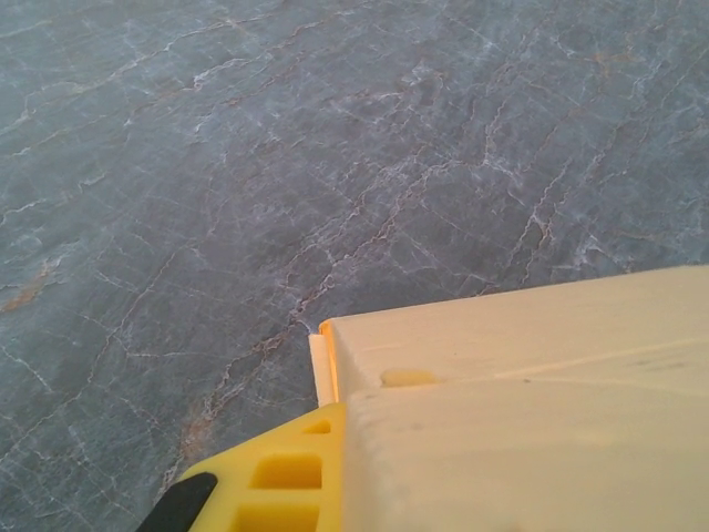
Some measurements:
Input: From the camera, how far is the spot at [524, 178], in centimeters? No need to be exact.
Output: 25 cm
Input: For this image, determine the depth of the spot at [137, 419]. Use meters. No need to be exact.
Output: 0.17 m
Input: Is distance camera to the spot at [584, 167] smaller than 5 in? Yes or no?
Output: no
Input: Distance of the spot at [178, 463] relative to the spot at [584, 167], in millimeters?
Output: 264 mm
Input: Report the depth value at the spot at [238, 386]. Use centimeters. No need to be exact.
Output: 18 cm
